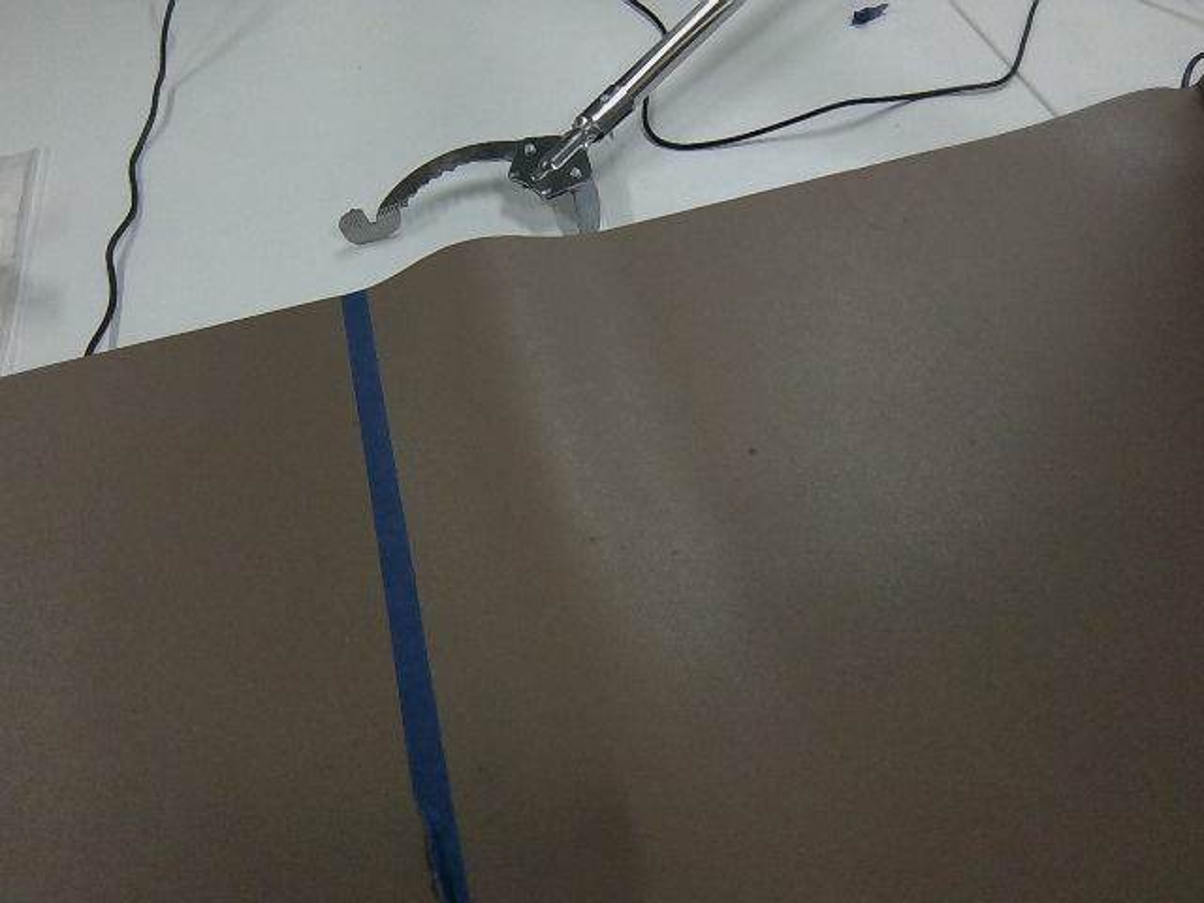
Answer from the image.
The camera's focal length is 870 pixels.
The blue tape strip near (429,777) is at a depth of 242 mm.
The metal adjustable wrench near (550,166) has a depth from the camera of 497 mm.
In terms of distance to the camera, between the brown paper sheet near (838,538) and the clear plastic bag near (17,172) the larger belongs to the clear plastic bag.
